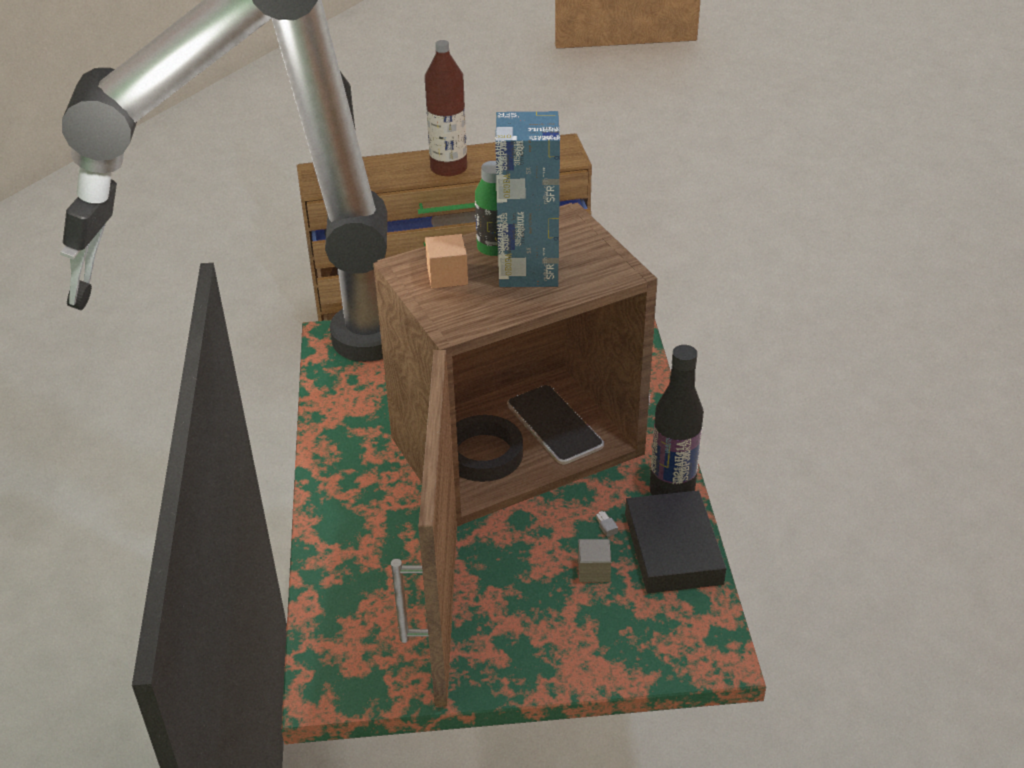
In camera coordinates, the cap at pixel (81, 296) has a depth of 181 cm.
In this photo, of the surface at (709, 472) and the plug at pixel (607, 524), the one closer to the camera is the plug at pixel (607, 524).
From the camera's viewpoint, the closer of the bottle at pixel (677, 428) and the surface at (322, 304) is the bottle at pixel (677, 428).
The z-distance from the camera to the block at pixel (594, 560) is 152 cm.
